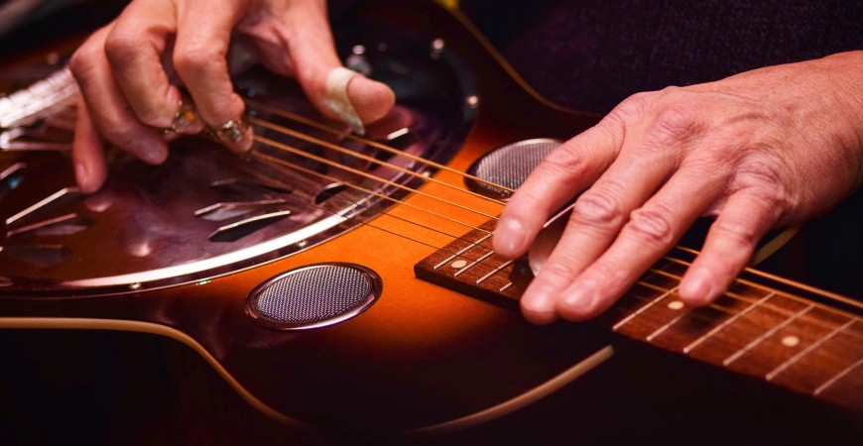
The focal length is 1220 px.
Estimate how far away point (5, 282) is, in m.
0.718
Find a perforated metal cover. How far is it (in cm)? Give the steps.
Location: (313, 296)
Edges: (246, 309), (381, 283)
Span in the image = sqrt((381 - 246)^2 + (309 - 283)^2) = 137 px
Actual span ≈ 7.3 cm
Distance = focal length * actual span / span in the image = 1220 * 7.3 / 137 = 65.0 cm
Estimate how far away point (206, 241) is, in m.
0.729
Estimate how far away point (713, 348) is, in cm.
55.7
